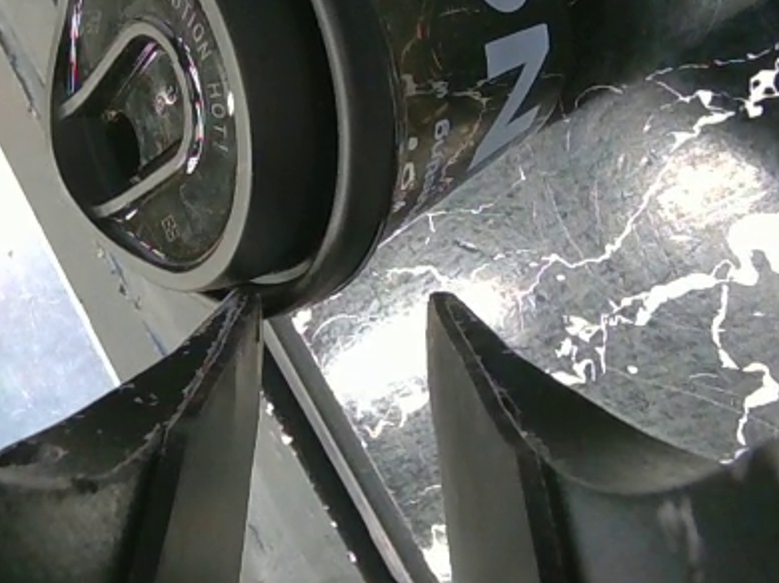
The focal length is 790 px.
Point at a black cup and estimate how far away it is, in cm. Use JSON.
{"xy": [326, 56], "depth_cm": 12.8}
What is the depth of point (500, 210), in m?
0.233
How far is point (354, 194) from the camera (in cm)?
12.7
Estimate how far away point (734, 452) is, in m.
0.204
